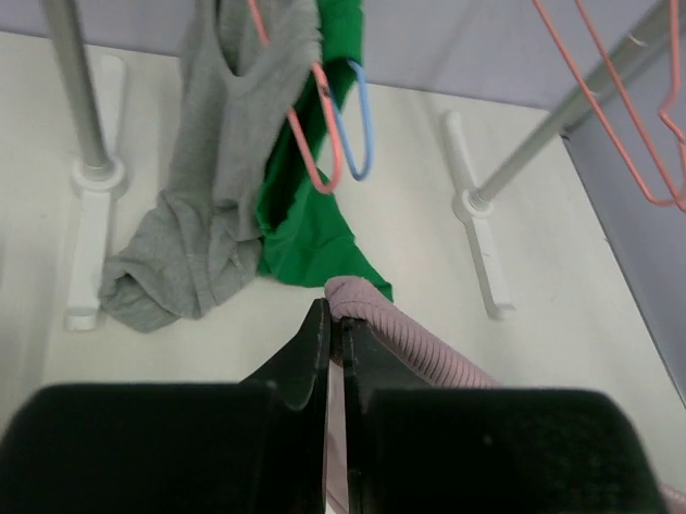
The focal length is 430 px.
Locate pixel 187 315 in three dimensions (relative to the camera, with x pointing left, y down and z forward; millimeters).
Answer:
(168, 64, 458)

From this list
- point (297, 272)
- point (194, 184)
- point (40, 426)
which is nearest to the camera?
point (40, 426)

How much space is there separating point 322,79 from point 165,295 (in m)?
0.33

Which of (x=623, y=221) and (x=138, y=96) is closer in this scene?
(x=138, y=96)

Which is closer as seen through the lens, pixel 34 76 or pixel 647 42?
pixel 647 42

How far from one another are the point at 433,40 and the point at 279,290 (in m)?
0.48

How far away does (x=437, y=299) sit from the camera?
0.58 meters

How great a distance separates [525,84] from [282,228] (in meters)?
0.67

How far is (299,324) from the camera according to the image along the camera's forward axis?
0.12 meters

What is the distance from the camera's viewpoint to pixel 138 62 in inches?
23.81

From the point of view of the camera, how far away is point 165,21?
1.900ft

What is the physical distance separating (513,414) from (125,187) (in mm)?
553

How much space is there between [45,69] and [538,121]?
2.763 ft

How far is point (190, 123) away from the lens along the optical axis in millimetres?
407

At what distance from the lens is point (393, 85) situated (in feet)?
2.48

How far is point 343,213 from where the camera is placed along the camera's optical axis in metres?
0.60

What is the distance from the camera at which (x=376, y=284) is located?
54.8 centimetres

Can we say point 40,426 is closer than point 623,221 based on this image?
Yes

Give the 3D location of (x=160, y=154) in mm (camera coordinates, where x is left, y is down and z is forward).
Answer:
(237, -132, 549)

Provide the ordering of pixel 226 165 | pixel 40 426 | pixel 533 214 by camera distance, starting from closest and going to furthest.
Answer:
pixel 40 426, pixel 226 165, pixel 533 214

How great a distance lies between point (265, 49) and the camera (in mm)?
253

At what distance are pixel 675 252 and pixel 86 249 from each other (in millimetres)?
885

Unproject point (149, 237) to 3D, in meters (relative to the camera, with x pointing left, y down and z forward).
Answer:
(0.212, -0.021, 0.463)
